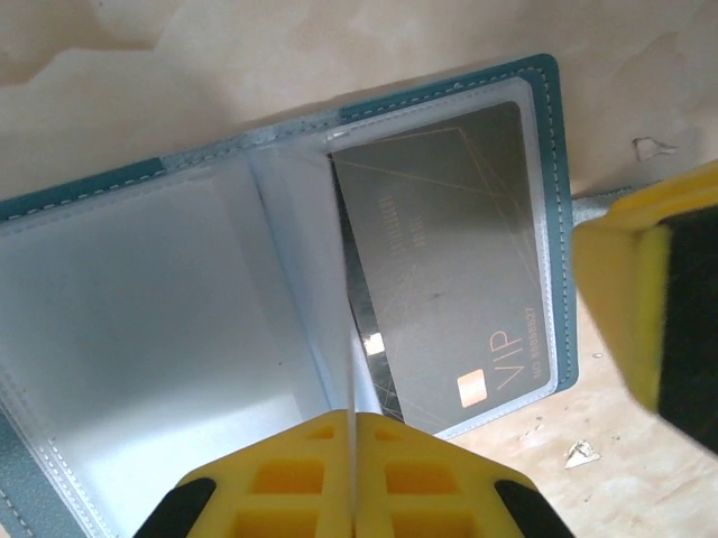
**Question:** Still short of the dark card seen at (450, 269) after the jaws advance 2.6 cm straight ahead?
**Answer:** yes

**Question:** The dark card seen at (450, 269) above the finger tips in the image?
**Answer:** Yes.

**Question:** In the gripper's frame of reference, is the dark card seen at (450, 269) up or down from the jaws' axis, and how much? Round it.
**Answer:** Move 2 cm up.

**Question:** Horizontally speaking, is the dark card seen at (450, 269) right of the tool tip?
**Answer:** yes

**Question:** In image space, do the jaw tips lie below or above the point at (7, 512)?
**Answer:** In the picture, the jaw tips are above the point at (7, 512).

